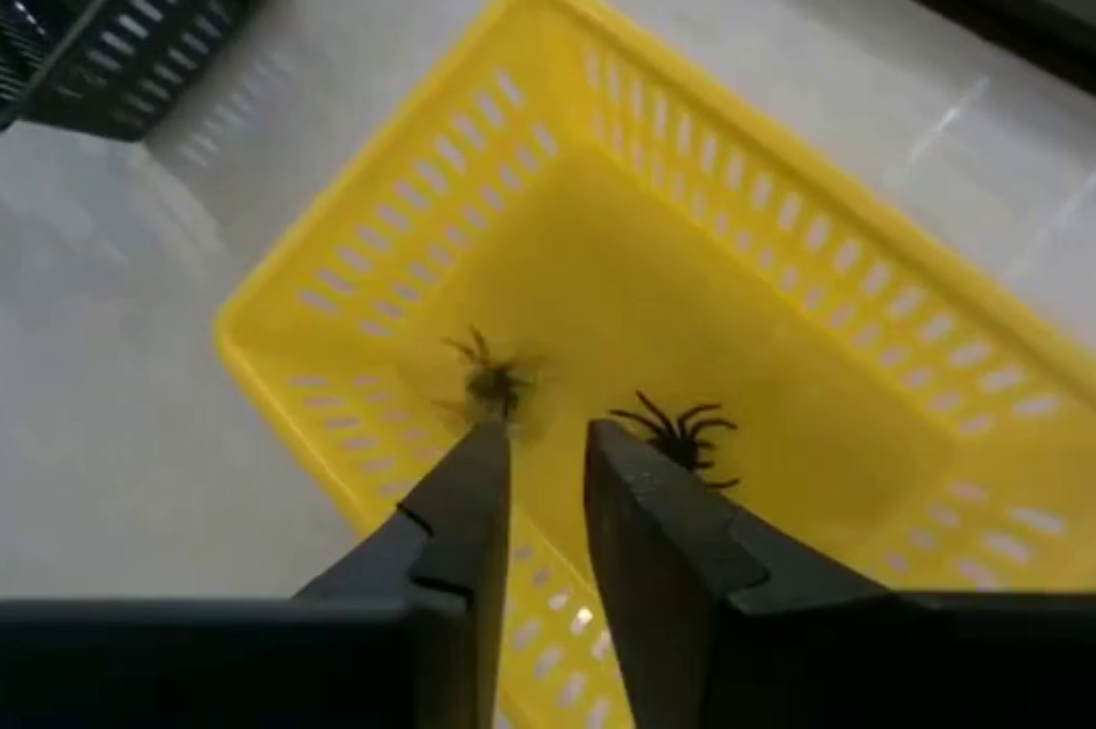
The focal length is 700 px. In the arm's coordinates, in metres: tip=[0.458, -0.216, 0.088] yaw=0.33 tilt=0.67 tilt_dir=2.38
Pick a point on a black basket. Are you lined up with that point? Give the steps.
Black basket: pixel (69, 43)
Spot straight below the gripper: (638, 478)
Gap right in the image ≈ -0.144 m
Gap up in the image ≈ 0.120 m
Image right, in the arm's axes = (cos(yaw), sin(yaw)) = (cos(0.33), sin(0.33)) = (0.946, 0.324)
Image up, in the arm's axes = (-sin(yaw), cos(yaw)) = (-0.324, 0.946)
Move = gap right × image right + gap up × image up = -0.144 × (0.946, 0.324) + 0.120 × (-0.324, 0.946) = (-0.175, 0.067) m
Goal = tip + move = (0.458, -0.216) + (-0.175, 0.067) = (0.283, -0.149) m
Length of the move = √((-0.175)² + 0.067²) = 0.187 m
Lined up (within 0.02 m)? 0.187 ≥ 0.02, so no
